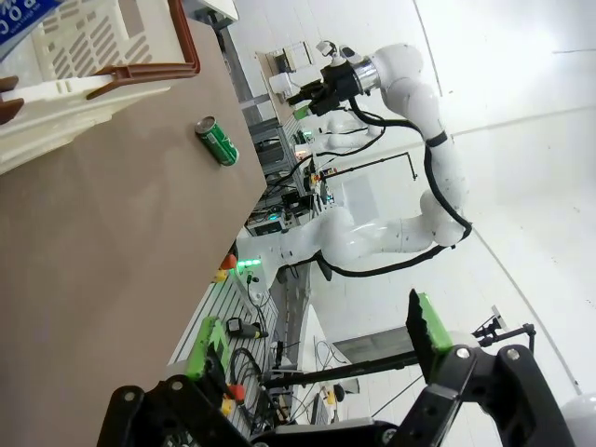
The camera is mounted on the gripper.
- Say the depth of the surface at (x=69, y=32). Give it in mm. Reply in plain English.
- The camera is 279 millimeters from the surface at (x=69, y=32).
- Say the depth of the green can seen at (x=217, y=142). Give it in mm. Reply in plain English.
- The camera is 741 millimeters from the green can seen at (x=217, y=142).
- Say the depth of the surface at (x=122, y=212). Give it in mm. Reply in plain English.
- The camera is 432 millimeters from the surface at (x=122, y=212).
- Say the depth of the surface at (x=116, y=305). Give it in mm. Reply in plain English.
- The camera is 380 millimeters from the surface at (x=116, y=305).
- Say the depth of the surface at (x=453, y=311). Give it in mm. Reply in plain English.
- The camera is 3140 millimeters from the surface at (x=453, y=311).
- Say the depth of the surface at (x=458, y=299). Give it in mm. Reply in plain English.
- The camera is 3242 millimeters from the surface at (x=458, y=299).
- How far into the scene is the surface at (x=212, y=214), counting from the camera, in mm? Reply in plain English.
- Roughly 714 millimeters.
- depth of the surface at (x=232, y=157)
Give it in mm. Reply in plain English.
- I'd say 796 millimeters.
